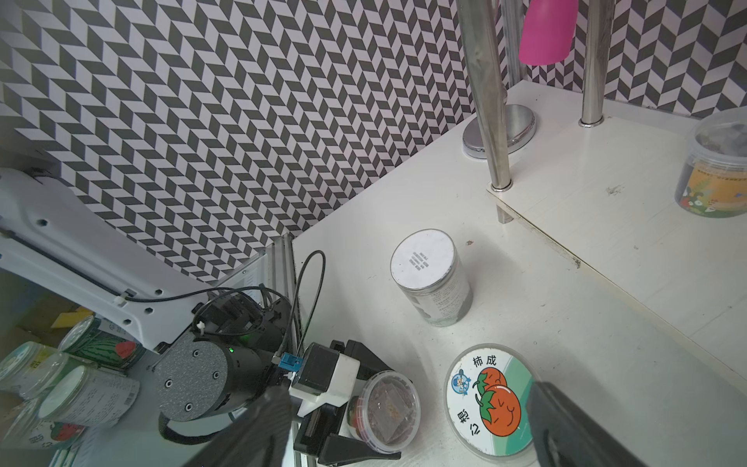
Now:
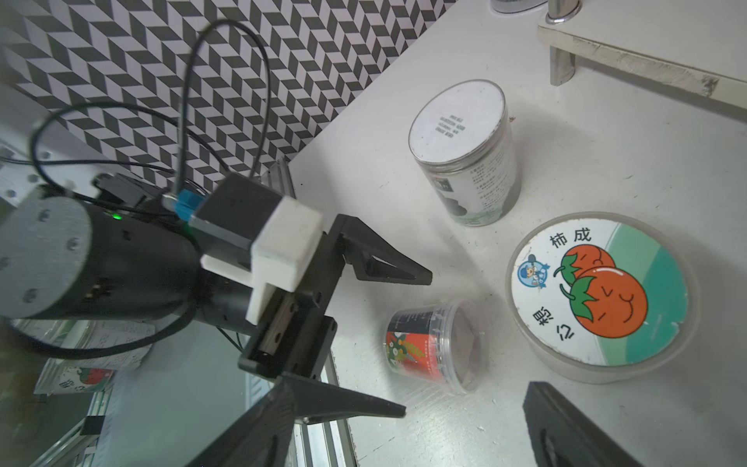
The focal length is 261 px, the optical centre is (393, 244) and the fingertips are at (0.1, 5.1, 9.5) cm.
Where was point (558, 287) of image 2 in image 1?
[474, 396]
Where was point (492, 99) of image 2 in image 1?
[447, 247]
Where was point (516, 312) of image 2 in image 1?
[448, 411]
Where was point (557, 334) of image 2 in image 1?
[470, 430]
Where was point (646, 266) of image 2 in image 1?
[523, 388]
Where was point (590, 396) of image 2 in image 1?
out of view
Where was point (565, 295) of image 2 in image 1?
[478, 402]
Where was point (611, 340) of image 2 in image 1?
[499, 438]
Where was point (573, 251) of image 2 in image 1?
[485, 371]
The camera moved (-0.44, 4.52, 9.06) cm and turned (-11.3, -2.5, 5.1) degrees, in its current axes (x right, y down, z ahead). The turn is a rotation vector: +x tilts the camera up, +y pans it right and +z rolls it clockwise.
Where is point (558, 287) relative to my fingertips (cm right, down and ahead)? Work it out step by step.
Match in image 1: (474, 396)
Lens distortion: small
Without the rotation = (474, 396) rotated by (11.3, 2.5, -5.1) degrees = (489, 328)
Disparity in x = 489 - 558 = -69 px
Pixels from centre = 489 - 393 = 96 px
Depth = (focal length * move right - pixels from centre * move ahead) / disparity = (261 * (-0.44) - 96 * 9.06) / (-69) = (-114.84 - 869.76) / (-69) = -984.6 / (-69) = 14.3 cm
Right of the camera: about 9.0 cm
Down from the camera: about 2.2 cm
Offset = (right, down, depth) - fingertips = (9.0, 2.2, 14.3) - (0.1, 5.1, 9.5) = (8.9, -2.9, 4.8) cm
Between the fingers? no
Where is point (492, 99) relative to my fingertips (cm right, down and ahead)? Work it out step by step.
Match in image 1: (447, 247)
Lens distortion: small, but non-square pixels can throw off triangulation
Estimated depth: about 20.3 cm
Right of the camera: about 7.7 cm
Down from the camera: about -10.6 cm
Offset = (right, down, depth) - fingertips = (7.7, -10.6, 20.3) - (0.1, 5.1, 9.5) = (7.6, -15.7, 10.8) cm
Between the fingers? no
